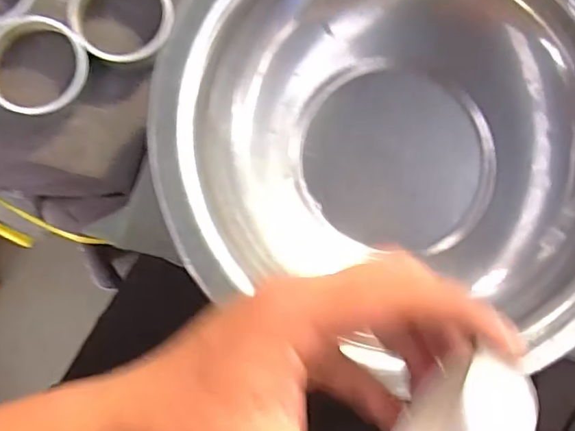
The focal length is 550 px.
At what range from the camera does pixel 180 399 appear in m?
0.186

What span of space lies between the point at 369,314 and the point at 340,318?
0.010 metres

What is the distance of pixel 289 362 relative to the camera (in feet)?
0.616

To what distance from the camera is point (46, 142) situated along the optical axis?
37.5 centimetres

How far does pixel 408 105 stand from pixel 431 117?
0.062 ft

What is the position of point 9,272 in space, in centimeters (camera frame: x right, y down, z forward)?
(-51.4, 10.9, 103.3)

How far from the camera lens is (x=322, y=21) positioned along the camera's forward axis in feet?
1.118

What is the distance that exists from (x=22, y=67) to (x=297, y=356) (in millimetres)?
305

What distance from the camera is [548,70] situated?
346 millimetres

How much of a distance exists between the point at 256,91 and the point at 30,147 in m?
0.160

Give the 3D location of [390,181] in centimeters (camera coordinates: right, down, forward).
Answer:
(7.6, -2.4, 40.0)

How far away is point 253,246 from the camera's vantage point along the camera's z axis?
12.93 inches

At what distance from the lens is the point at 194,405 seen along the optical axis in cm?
18.3

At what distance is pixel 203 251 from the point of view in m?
0.315

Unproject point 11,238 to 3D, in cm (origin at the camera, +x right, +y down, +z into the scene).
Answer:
(-20.4, 1.9, 41.4)

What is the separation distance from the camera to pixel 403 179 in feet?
1.308

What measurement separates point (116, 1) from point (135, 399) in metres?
0.302
